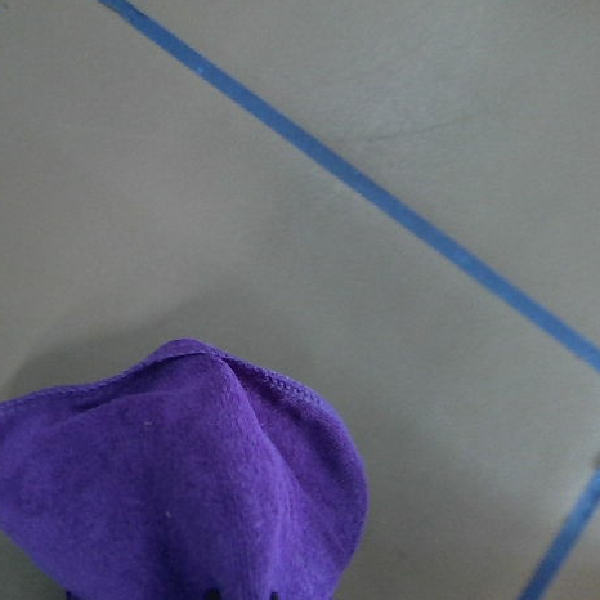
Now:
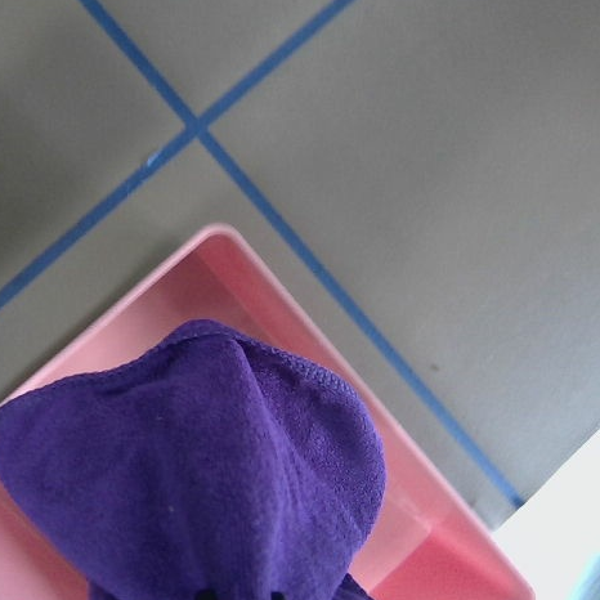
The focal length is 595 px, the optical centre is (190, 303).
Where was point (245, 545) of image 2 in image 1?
moved
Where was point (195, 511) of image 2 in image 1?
moved
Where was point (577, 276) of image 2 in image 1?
out of view
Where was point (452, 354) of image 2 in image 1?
out of view
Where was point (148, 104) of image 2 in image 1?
[551, 452]
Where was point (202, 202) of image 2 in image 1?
out of view
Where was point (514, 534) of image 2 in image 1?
out of view
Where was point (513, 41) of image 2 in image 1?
out of view
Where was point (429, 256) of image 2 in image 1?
out of view
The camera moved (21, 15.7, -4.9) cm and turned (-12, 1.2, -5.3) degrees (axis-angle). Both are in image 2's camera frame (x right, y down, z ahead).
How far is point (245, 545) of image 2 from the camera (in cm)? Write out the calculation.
Match in image 1: it moved, so can't triangulate
Estimated depth ~ 15.8 cm
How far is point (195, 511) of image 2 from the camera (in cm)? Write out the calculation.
Match in image 1: it moved, so can't triangulate
Estimated depth ~ 16.5 cm
